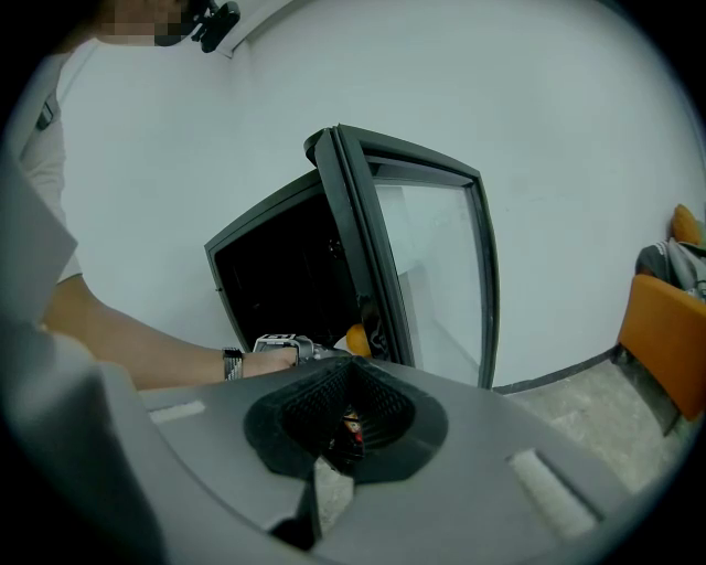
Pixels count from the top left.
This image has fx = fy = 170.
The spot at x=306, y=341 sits 289 mm from the camera.
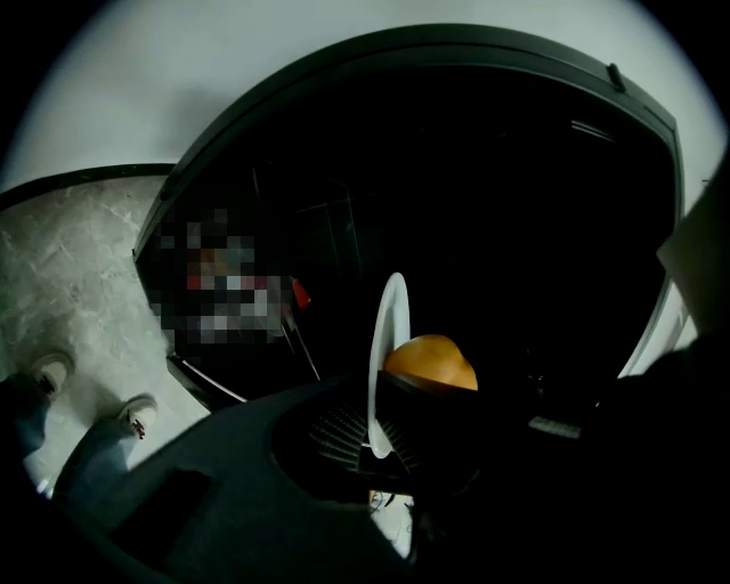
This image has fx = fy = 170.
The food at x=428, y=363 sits 111 mm from the camera.
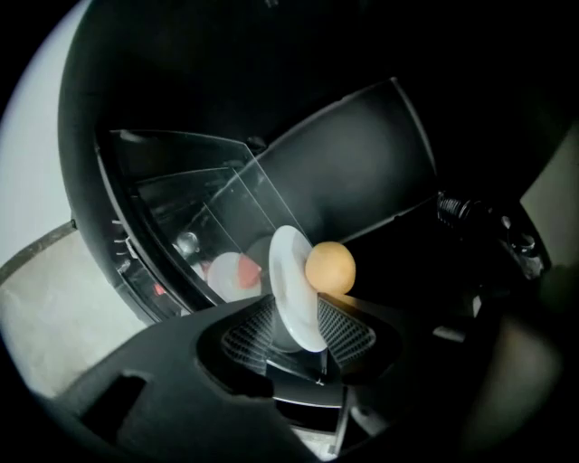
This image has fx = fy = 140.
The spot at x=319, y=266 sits 146 mm from the camera.
